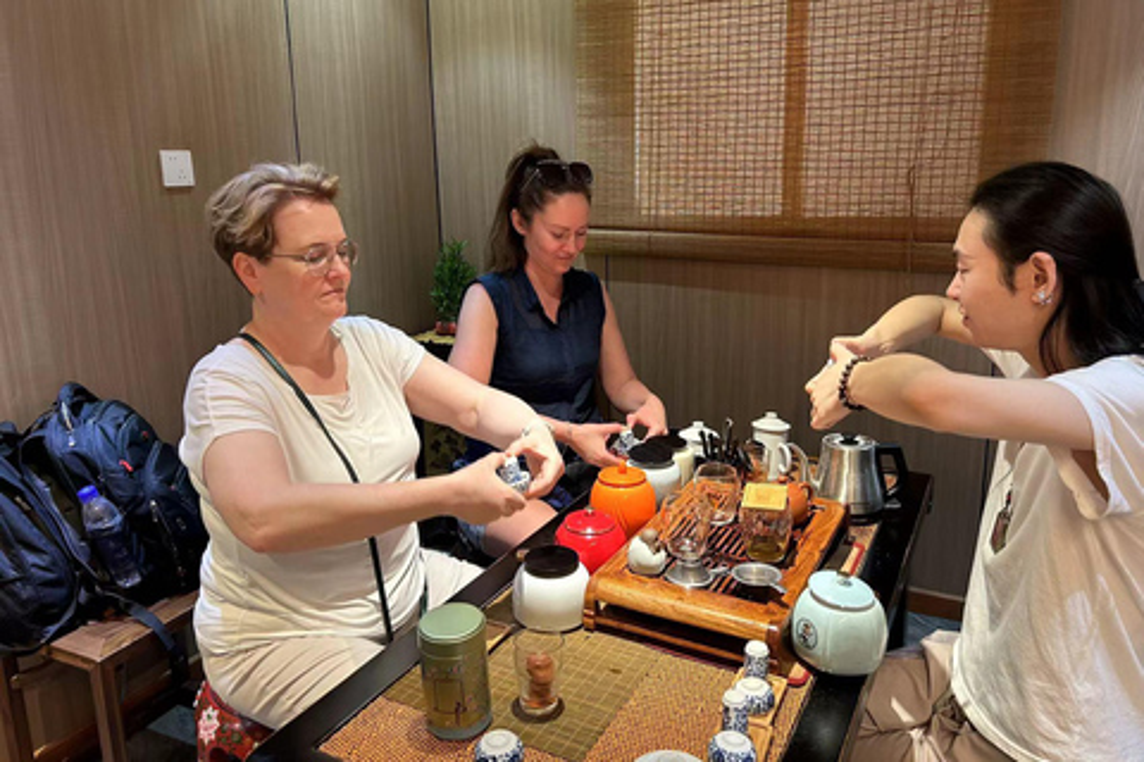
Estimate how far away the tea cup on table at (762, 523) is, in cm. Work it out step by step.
Opposite edges: (766, 482), (766, 563)
Real size ~ 14.3 cm
Apparent size = 563 - 482 = 81 px
Focal length ~ 830 px
Depth = focal length * real size / apparent size = 830 * 14.3 / 81 = 146.5 cm
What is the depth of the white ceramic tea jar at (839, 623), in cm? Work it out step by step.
Opposite edges: (840, 570), (840, 676)
Real size ~ 15.2 cm
Apparent size = 676 - 570 = 106 px
Depth = focal length * real size / apparent size = 830 * 15.2 / 106 = 119.0 cm
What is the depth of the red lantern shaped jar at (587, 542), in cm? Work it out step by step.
Opposite edges: (566, 514), (614, 555)
Real size ~ 11.2 cm
Apparent size = sqrt((614 - 566)**2 + (555 - 514)**2) = 63 px
Depth = focal length * real size / apparent size = 830 * 11.2 / 63 = 147.6 cm
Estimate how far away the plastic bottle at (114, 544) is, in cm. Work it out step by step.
Opposite edges: (88, 485), (129, 589)
Real size ~ 26.8 cm
Apparent size = sqrt((129 - 88)**2 + (589 - 485)**2) = 112 px
Depth = focal length * real size / apparent size = 830 * 26.8 / 112 = 198.6 cm
